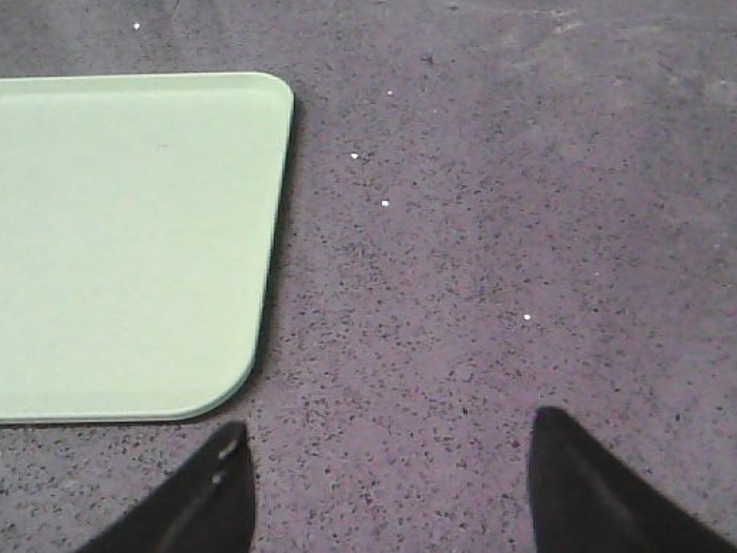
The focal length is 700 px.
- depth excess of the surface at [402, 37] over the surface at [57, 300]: 154mm
